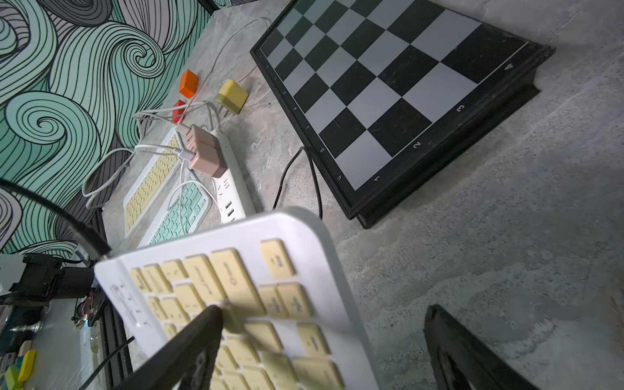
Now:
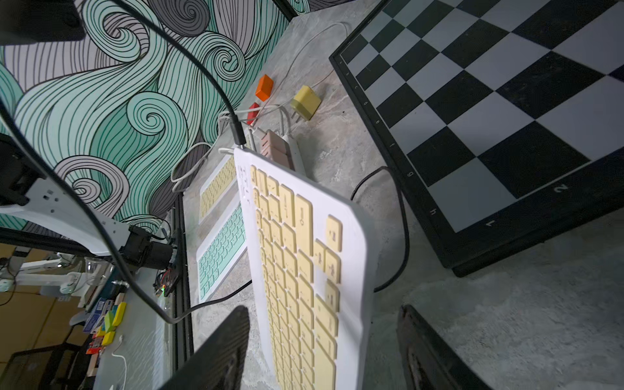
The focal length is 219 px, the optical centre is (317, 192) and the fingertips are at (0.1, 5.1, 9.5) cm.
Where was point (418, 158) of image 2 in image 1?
[327, 136]
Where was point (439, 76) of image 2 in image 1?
[339, 66]
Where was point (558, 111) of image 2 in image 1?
[414, 89]
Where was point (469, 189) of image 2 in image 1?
[363, 155]
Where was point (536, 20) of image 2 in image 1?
[401, 21]
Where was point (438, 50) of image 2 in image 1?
[338, 44]
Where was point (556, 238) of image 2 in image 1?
[424, 185]
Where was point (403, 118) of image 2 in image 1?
[314, 104]
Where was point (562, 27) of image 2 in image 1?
[416, 26]
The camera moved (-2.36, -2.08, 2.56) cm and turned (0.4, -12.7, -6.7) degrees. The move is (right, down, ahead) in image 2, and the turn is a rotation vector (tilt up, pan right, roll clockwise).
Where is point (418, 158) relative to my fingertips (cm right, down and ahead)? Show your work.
In image 1: (327, 136)
Lens distortion: small
Without the rotation = (327, 136) rotated by (-0.4, 12.7, 6.7) degrees = (384, 140)
Parallax in x = 384 - 418 = -34 px
Pixels from centre = 384 - 317 = 67 px
Depth = (focal length · move right - pixels from centre · move ahead) / parallax = (219 · (-2.36) - 67 · 2.56) / (-34) = (-516.84 - 171.52) / (-34) = -688.36 / (-34) = 20.2 cm
Right of the camera ≈ 9.3 cm
Down from the camera ≈ -2.9 cm
From the fingertips = (right, down, depth) - fingertips = (9.3, -2.9, 20.2) - (0.1, 5.1, 9.5) = (9.2, -8.0, 10.7) cm
Between the fingers? no
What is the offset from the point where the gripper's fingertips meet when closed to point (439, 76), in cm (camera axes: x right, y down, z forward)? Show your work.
In image 1: (339, 66)
Lens distortion: small
Without the rotation = (339, 66) rotated by (-0.4, 12.7, 6.7) degrees = (405, 68)
Parallax in x = 405 - 439 = -34 px
Pixels from centre = 405 - 317 = 88 px
Depth = (focal length · move right - pixels from centre · move ahead) / parallax = (219 · (-2.36) - 88 · 2.56) / (-34) = (-516.84 - 225.28) / (-34) = -742.12 / (-34) = 21.8 cm
Right of the camera ≈ 12.1 cm
Down from the camera ≈ -10.8 cm
From the fingertips = (right, down, depth) - fingertips = (12.1, -10.8, 21.8) - (0.1, 5.1, 9.5) = (12.0, -15.9, 12.3) cm
Between the fingers? no
